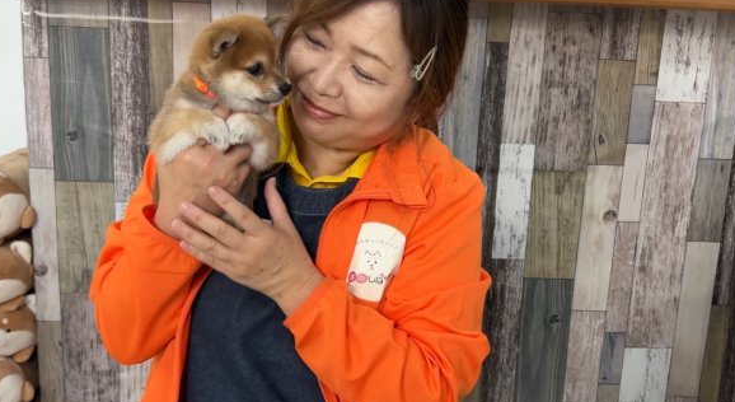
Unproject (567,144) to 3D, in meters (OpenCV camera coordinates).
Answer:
(0.47, -0.13, 1.47)

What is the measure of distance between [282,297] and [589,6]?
38.8 inches

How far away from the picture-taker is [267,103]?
900 mm

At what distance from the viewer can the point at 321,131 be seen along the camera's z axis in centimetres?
99

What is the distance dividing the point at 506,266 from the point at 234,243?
0.85m

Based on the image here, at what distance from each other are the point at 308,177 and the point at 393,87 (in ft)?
0.75

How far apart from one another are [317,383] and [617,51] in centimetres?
100

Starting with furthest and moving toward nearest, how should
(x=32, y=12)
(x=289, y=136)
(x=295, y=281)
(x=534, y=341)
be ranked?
(x=534, y=341), (x=32, y=12), (x=289, y=136), (x=295, y=281)

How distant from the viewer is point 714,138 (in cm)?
150

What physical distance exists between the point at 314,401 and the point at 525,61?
2.89 ft

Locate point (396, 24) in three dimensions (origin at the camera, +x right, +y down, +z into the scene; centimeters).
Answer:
(4, -26, 92)

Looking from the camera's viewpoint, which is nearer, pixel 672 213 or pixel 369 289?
pixel 369 289

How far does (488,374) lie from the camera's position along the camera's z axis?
1592 mm

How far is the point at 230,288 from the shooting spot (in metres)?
1.03

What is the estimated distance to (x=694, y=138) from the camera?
149 cm

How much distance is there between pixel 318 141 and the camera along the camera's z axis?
1.03 meters

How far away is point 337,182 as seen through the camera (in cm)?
105

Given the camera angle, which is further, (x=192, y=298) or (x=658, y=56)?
(x=658, y=56)

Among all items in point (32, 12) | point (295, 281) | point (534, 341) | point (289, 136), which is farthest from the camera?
point (534, 341)

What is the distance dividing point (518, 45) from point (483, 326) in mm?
687

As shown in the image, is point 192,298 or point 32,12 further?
point 32,12

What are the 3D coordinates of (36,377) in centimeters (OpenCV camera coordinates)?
(-80, 42, 152)

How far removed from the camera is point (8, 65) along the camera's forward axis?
2.86 m
